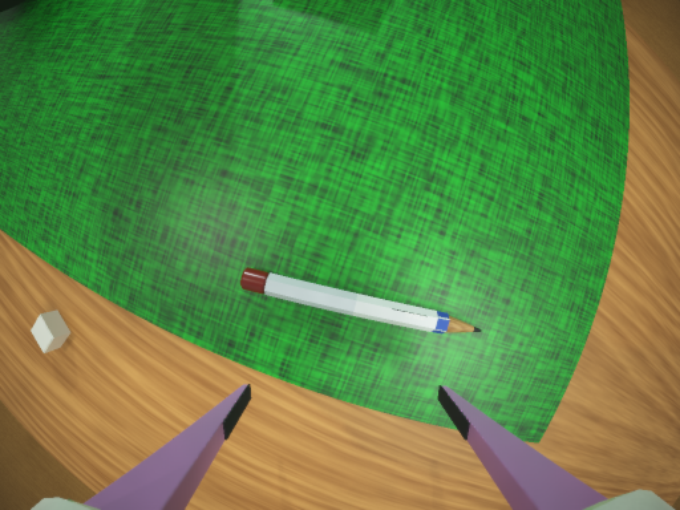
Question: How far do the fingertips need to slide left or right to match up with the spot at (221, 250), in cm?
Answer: Left 6.1 cm.

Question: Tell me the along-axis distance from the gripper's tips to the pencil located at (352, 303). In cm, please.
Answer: 1.8 cm.

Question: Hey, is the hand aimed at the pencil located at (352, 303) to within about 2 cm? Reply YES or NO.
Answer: NO.

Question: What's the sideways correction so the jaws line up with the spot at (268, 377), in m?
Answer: Left 0.038 m.

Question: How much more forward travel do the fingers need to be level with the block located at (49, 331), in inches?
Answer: 0.4 in.

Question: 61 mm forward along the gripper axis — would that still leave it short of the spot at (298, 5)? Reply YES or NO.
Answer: NO.

